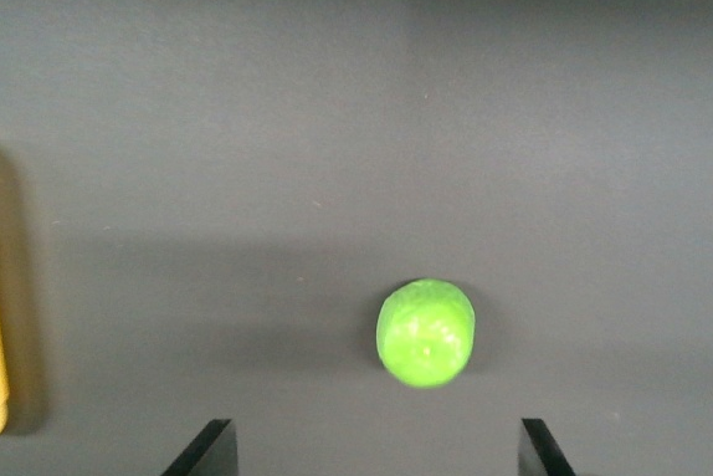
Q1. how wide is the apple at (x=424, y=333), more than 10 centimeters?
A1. No

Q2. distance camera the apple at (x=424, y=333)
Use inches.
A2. 12.6

